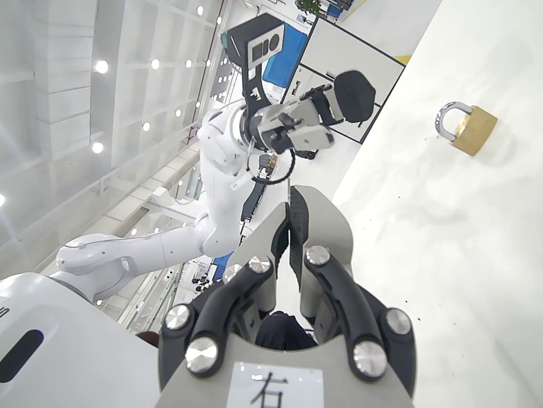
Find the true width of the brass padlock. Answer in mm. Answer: 41 millimetres
